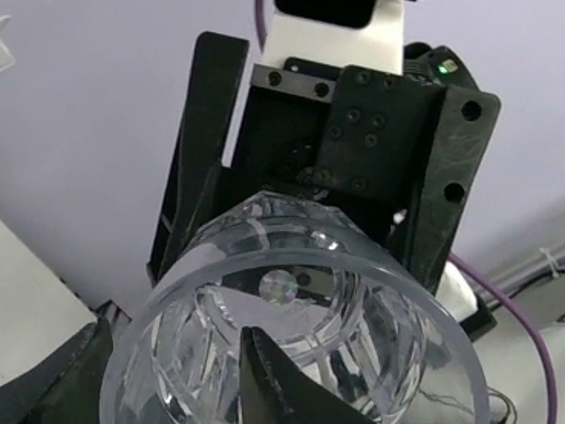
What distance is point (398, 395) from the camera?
0.159 m

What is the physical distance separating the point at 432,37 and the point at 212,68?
0.585 metres

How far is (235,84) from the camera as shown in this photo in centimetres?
23.6

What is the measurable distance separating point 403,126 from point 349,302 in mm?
102

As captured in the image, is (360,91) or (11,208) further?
(11,208)

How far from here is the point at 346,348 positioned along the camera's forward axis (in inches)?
6.67

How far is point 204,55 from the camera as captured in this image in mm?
237

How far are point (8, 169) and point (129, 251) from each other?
0.199 metres

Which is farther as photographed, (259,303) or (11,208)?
(11,208)

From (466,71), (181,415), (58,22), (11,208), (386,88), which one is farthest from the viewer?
(11,208)

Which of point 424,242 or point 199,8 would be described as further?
point 199,8

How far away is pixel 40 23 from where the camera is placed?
700mm

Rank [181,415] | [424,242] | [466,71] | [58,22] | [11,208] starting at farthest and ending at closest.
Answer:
[11,208] > [58,22] > [466,71] > [424,242] > [181,415]

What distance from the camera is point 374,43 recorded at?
0.866 ft

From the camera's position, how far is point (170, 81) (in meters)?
0.742

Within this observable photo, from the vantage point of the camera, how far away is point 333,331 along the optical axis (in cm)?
17.0

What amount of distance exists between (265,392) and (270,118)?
181 millimetres

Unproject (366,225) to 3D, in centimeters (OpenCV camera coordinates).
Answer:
(3.5, 0.6, 25.9)

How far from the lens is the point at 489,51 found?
2.556ft

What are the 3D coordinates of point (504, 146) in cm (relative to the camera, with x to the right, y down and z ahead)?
(28.5, -8.3, 83.4)

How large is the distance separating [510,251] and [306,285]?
31.48 inches

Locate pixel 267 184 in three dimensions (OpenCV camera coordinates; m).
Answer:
(-0.007, -0.011, 0.254)

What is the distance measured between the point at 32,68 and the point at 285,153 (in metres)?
0.567
